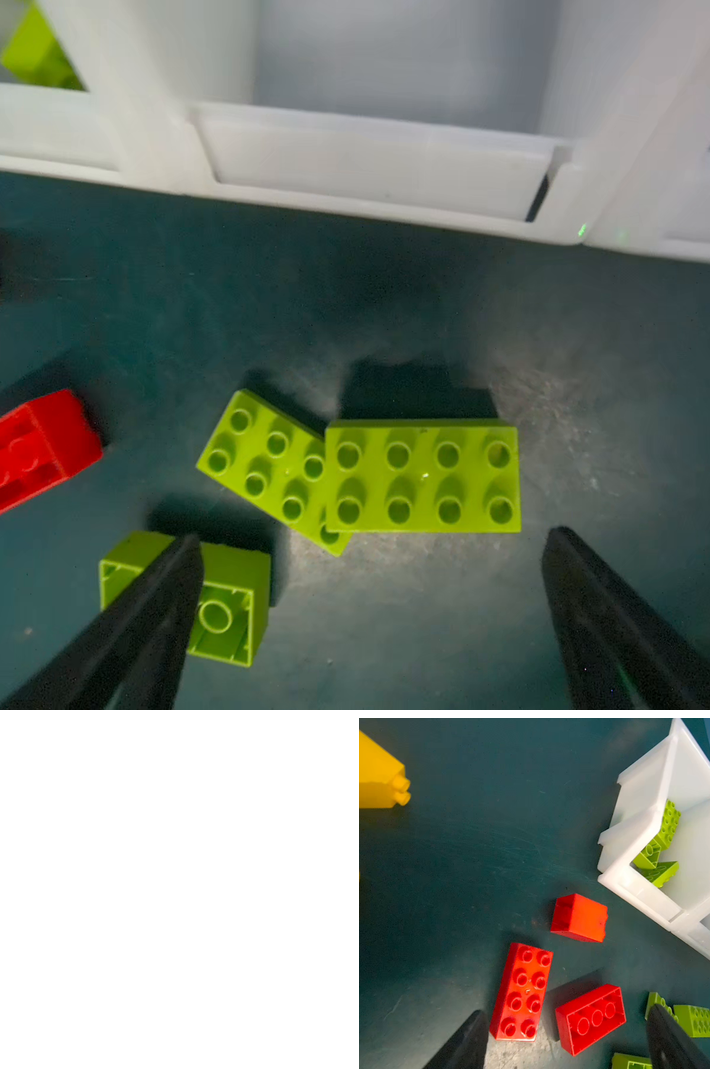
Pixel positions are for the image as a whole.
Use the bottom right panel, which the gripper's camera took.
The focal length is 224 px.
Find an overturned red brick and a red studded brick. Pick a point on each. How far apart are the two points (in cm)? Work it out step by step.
Overturned red brick: pixel (590, 1018), depth ≈ 19.6 cm
Red studded brick: pixel (521, 992), depth ≈ 16.9 cm
Offset across the image ≈ 6.4 cm
Depth offset = 19.6 - 16.9 = 2.7 cm
Straight-line distance = √(offset across the image² + depth offset²) = √(6.4² + 2.7²) = 6.9 cm
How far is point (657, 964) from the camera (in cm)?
28.2
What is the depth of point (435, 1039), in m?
0.15
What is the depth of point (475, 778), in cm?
19.0
